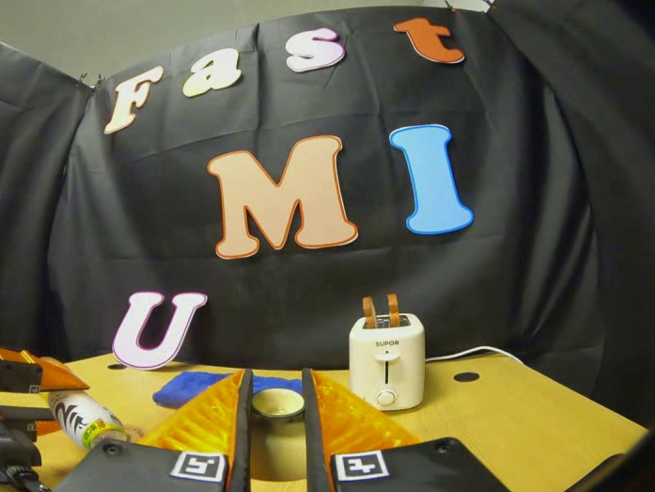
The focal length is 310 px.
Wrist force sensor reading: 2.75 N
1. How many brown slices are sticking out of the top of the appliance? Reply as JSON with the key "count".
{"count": 2}
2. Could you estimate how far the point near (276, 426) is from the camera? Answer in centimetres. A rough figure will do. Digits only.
10
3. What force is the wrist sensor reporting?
2.75 N
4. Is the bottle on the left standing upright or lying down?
Lying on its side
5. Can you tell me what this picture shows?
A robot gripper with orange fingers faces a wooden table holding a white toaster, a blue cloth, a cup and a bottle, in front of a black curtain with colourful letters on it.
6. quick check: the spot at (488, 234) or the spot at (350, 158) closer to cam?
spot at (488, 234)
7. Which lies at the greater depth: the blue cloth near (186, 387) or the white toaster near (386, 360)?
blue cloth
